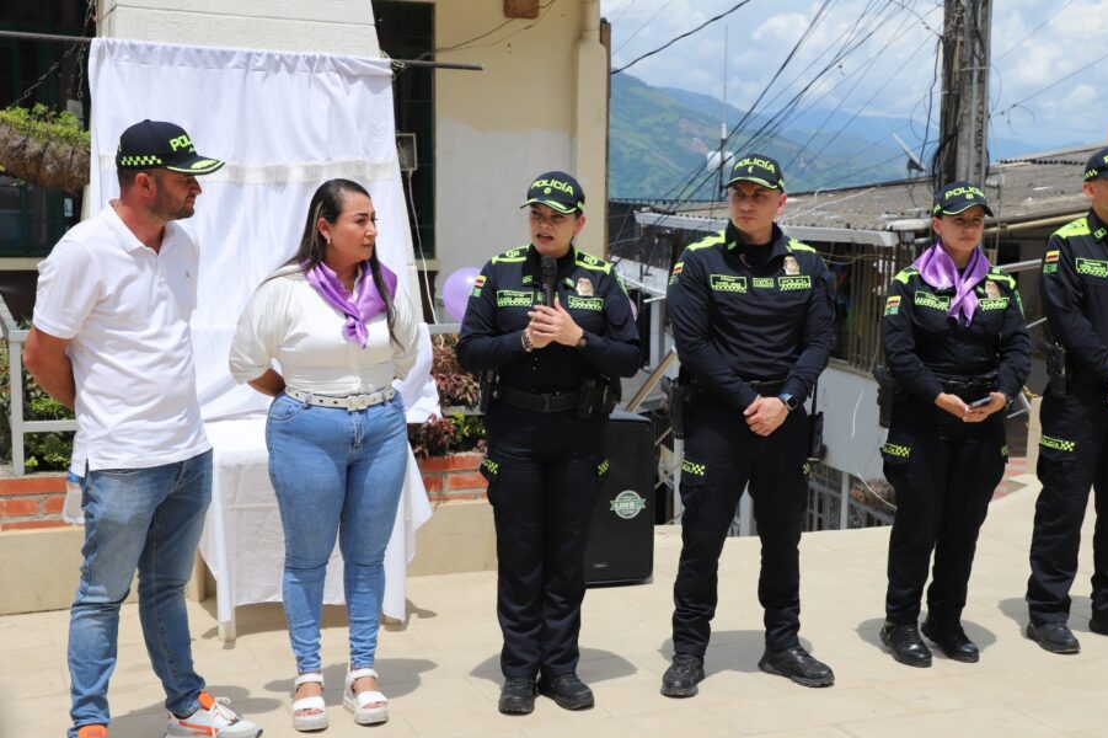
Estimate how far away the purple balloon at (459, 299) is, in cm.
840.6
